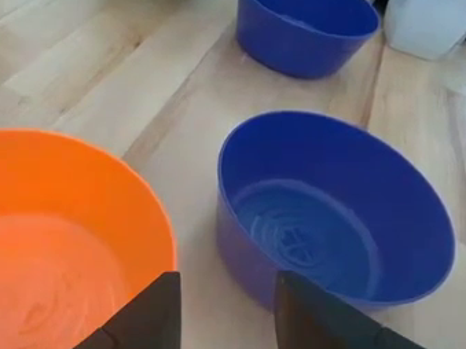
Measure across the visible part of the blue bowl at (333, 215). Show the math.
Real size ~ 11.3 cm
Edge pixels: (217, 209), (446, 212)
Size in pixels = sqrt((446 - 217)**2 + (212 - 209)**2) = 229 px
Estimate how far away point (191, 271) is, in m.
0.219
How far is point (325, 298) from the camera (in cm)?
8.8
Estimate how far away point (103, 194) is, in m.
0.197
